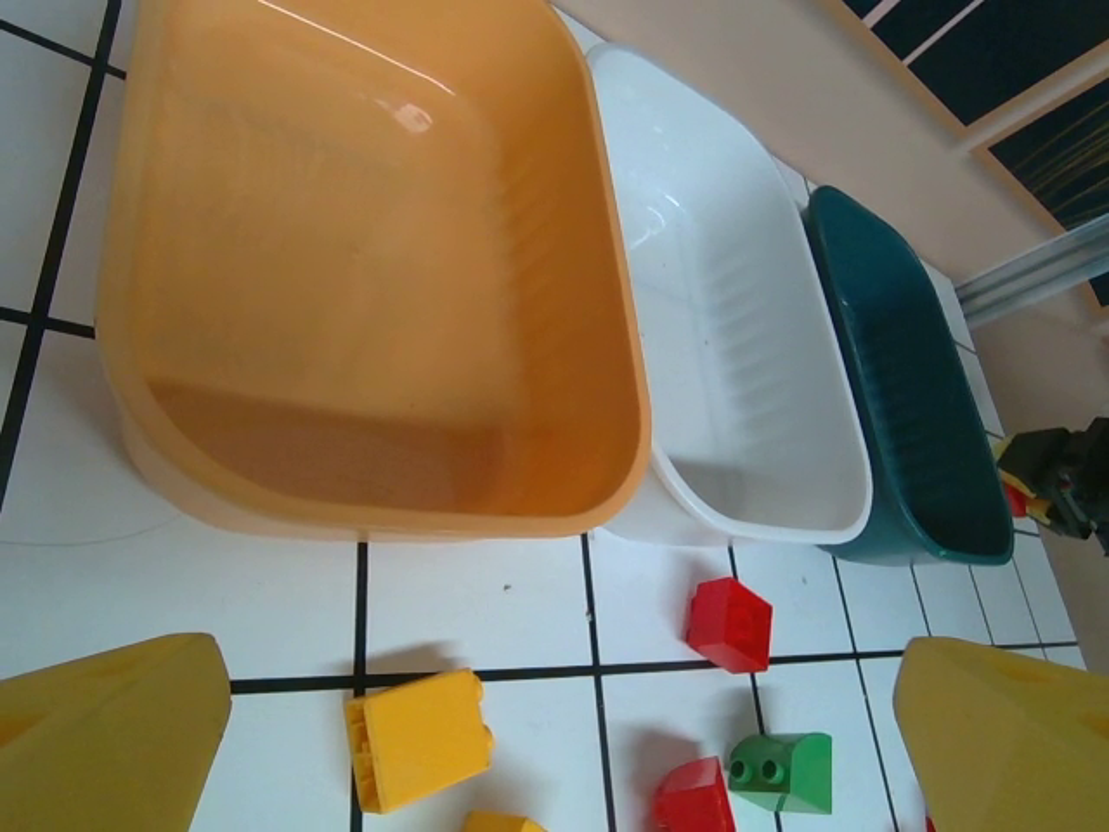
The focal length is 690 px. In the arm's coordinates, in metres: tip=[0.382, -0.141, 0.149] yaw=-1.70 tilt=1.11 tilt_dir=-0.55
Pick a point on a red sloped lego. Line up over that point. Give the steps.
Red sloped lego: pixel (730, 624)
Where the gripper would land: (242, 729)
Offset right in the image ~ 0.187 m
Offset up in the image ~ 0.050 m
Image right, in the arm's axes = (cos(yaw), sin(yaw)) = (cos(-1.70), sin(-1.70)) = (-0.129, -0.992)
Image up, in the arm's axes = (-sin(yaw), cos(yaw)) = (0.992, -0.129)
Move = offset right * image right + offset up * image up = 0.187 * (-0.129, -0.992) + 0.050 * (0.992, -0.129) = (0.025, -0.192) m
Target = tip + move = (0.382, -0.141) + (0.025, -0.192) = (0.407, -0.333) m
Distance to move = sqrt(0.025**2 + (-0.192)**2) = 0.194 m
Lined up before the move (within 0.02 m)? 0.194 >= 0.02, so no
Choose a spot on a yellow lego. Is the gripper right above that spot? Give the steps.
Yellow lego: pixel (416, 742)
Where the gripper would land: (242, 729)
Offset right in the image ~ 0.046 m
Offset up in the image ~ -0.002 m
Image right, in the arm's axes = (cos(yaw), sin(yaw)) = (cos(-1.70), sin(-1.70)) = (-0.129, -0.992)
Image up, in the arm's axes = (-sin(yaw), cos(yaw)) = (0.992, -0.129)
Move = offset right * image right + offset up * image up = 0.046 * (-0.129, -0.992) + (-0.002) * (0.992, -0.129) = (-0.008, -0.045) m
Target = tip + move = (0.382, -0.141) + (-0.008, -0.045) = (0.374, -0.186) m
Distance to move = sqrt((-0.008)**2 + (-0.045)**2) = 0.046 m
Lined up (within 0.02 m)? 0.046 >= 0.02, so no
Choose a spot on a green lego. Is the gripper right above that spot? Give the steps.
Green lego: pixel (780, 763)
Where the gripper would land: (242, 729)
Offset right in the image ~ 0.207 m
Offset up in the image ~ -0.004 m
Image right, in the arm's axes = (cos(yaw), sin(yaw)) = (cos(-1.70), sin(-1.70)) = (-0.129, -0.992)
Image up, in the arm's axes = (-sin(yaw), cos(yaw)) = (0.992, -0.129)
Move = offset right * image right + offset up * image up = 0.207 * (-0.129, -0.992) + (-0.004) * (0.992, -0.129) = (-0.031, -0.205) m
Target = tip + move = (0.382, -0.141) + (-0.031, -0.205) = (0.351, -0.346) m
Distance to move = sqrt((-0.031)**2 + (-0.205)**2) = 0.207 m
Lined up (within 0.02 m)? 0.207 >= 0.02, so no
